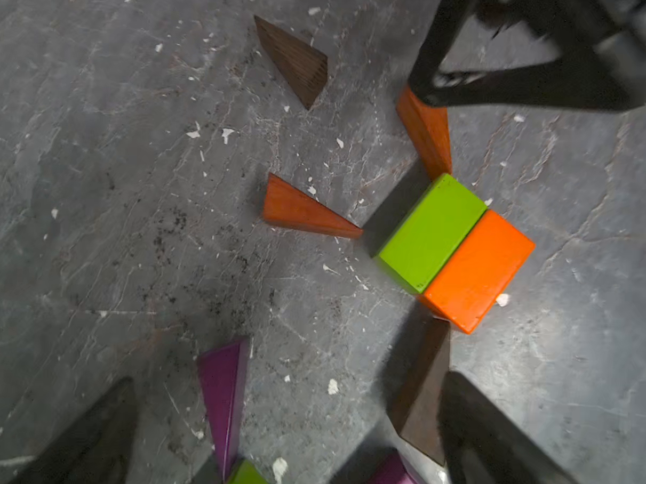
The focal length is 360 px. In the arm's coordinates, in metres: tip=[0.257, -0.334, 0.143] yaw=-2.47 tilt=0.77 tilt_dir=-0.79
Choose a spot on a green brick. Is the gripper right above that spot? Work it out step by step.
Green brick: at (416, 252)
Where the gripper would land: (310, 350)
Gap right in the image ~ 0.060 m
Gap up in the image ~ 0.050 m
Image right, in the arm's axes = (cos(yaw), sin(yaw)) = (cos(-2.47), sin(-2.47)) = (-0.783, -0.622)
Image up, in the arm's axes = (-sin(yaw), cos(yaw)) = (0.622, -0.783)
Move = gap right * image right + gap up * image up = 0.060 * (-0.783, -0.622) + 0.050 * (0.622, -0.783) = (-0.016, -0.076) m
New position = tip + move = (0.257, -0.334) + (-0.016, -0.076) = (0.241, -0.410) m
Length of the move = sqrt((-0.016)**2 + (-0.076)**2) = 0.078 m
Lined up (within 0.02 m)? 0.078 >= 0.02, so no
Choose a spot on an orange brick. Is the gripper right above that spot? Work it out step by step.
Orange brick: at (462, 292)
Where the gripper would land: (310, 350)
Gap right in the image ~ 0.083 m
Gap up in the image ~ 0.030 m
Image right, in the arm's axes = (cos(yaw), sin(yaw)) = (cos(-2.47), sin(-2.47)) = (-0.783, -0.622)
Image up, in the arm's axes = (-sin(yaw), cos(yaw)) = (0.622, -0.783)
Move = gap right * image right + gap up * image up = 0.083 * (-0.783, -0.622) + 0.030 * (0.622, -0.783) = (-0.046, -0.075) m
New position = tip + move = (0.257, -0.334) + (-0.046, -0.075) = (0.211, -0.409) m
Length of the move = sqrt((-0.046)**2 + (-0.075)**2) = 0.088 m
Lined up (within 0.02 m)? 0.088 >= 0.02, so no
